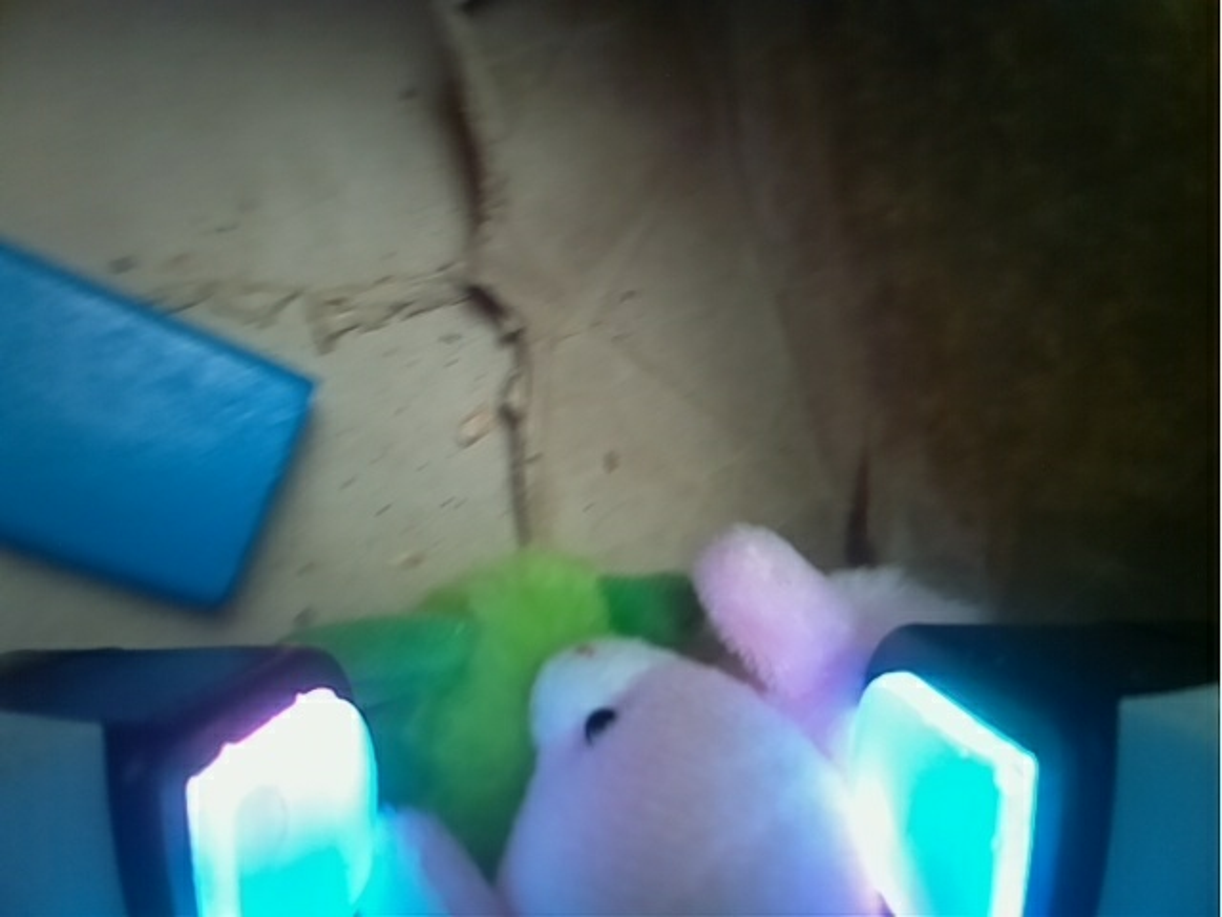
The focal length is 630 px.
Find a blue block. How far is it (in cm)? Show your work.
Location: (149, 434)
Opposite edges: (57, 561), (160, 316)
Apparent size = sqrt((160 - 57)^2 + (561 - 316)^2) = 266 px
True size: about 3.2 cm
Depth = focal length * true size / apparent size = 630 * 3.2 / 266 = 7.6 cm
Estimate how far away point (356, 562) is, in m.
0.083
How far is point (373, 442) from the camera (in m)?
0.086
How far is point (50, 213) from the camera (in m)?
0.077
